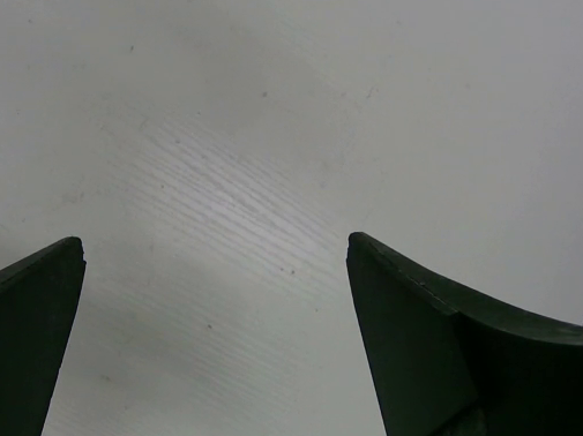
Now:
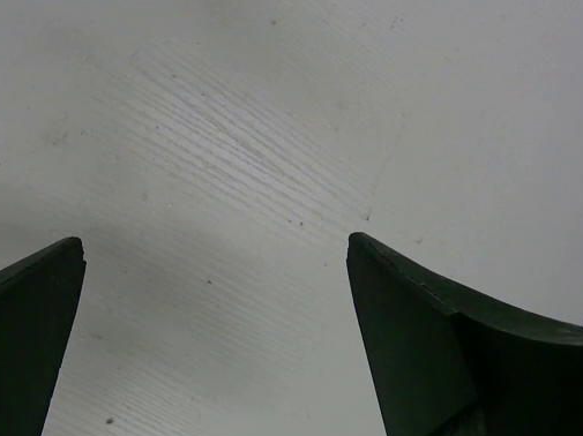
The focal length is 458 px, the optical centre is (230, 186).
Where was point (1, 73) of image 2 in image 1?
[28, 141]
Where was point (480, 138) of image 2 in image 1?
[455, 192]
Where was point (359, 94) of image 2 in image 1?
[342, 154]
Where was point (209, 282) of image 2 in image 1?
[209, 326]
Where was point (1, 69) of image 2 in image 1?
[28, 138]
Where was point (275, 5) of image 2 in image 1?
[265, 79]
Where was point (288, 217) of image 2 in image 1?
[280, 266]
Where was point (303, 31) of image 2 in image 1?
[290, 101]
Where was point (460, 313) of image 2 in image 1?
on the gripper
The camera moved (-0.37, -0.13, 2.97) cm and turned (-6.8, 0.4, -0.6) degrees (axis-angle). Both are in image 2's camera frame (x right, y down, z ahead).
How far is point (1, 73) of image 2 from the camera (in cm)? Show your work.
Same point in image 1: (28, 141)
Lens distortion: small
Corrected for the turn = (28, 141) rotated by (6.8, -0.4, 0.6) degrees = (21, 83)
Shift in x = 21 - 1 = 20 px
Pixels from centre = 21 - 230 = -209 px
Depth = (focal length * move right - pixels from centre * move ahead) / shift = (458 * (-0.37) - (-209) * 2.97) / 20 = (-169.46 - (-620.73)) / 20 = 451.27 / 20 = 22.6 cm
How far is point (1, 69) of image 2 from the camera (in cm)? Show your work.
Same point in image 1: (28, 138)
Lens distortion: small
Corrected for the turn = (28, 138) rotated by (6.8, -0.4, 0.6) degrees = (21, 80)
Shift in x = 21 - 1 = 20 px
Pixels from centre = 21 - 230 = -209 px
Depth = (focal length * move right - pixels from centre * move ahead) / shift = (458 * (-0.37) - (-209) * 2.97) / 20 = (-169.46 - (-620.73)) / 20 = 451.27 / 20 = 22.6 cm
